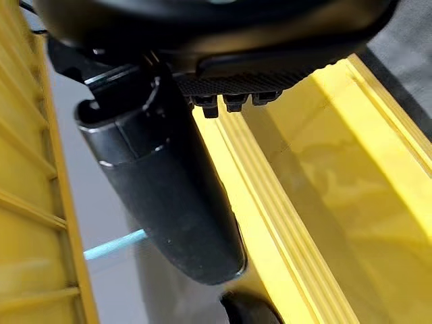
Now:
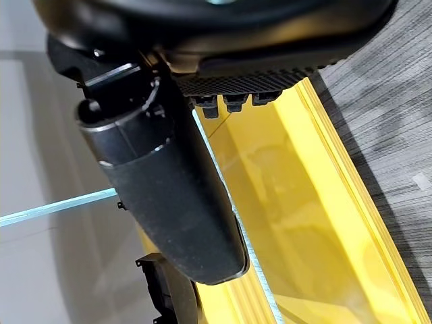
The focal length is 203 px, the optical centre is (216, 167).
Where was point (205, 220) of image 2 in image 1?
on the gripper
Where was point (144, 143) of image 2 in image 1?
on the gripper
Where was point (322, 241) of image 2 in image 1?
out of view
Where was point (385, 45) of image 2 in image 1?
out of view
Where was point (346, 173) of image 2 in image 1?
out of view
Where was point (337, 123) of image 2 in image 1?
[429, 131]
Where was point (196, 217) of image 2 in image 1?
on the gripper
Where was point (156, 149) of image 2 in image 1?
on the gripper
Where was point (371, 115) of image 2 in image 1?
out of view
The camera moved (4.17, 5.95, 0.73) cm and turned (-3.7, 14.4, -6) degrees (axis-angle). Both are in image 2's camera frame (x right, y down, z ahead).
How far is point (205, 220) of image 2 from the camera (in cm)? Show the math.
Match in image 1: it moves with the camera, so can't triangulate
Depth ≈ 8.4 cm
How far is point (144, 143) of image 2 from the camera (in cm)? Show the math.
Match in image 1: it moves with the camera, so can't triangulate
Depth ≈ 6.4 cm
